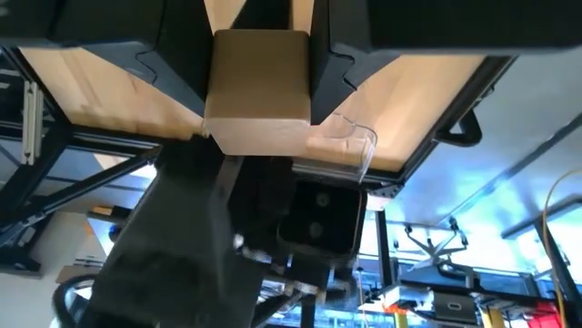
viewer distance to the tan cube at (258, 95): 0.082 meters
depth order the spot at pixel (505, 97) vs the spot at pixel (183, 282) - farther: The spot at pixel (505, 97)
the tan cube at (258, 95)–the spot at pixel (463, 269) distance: 3.107 meters
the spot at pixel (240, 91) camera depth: 0.083 meters
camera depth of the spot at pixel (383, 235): 2.172 meters
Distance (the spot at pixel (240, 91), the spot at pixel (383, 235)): 2.283 meters
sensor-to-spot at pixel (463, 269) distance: 2.582 meters
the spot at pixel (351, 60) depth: 0.061 meters
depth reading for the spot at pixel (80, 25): 0.039 meters
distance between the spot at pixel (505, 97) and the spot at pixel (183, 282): 1.861 meters
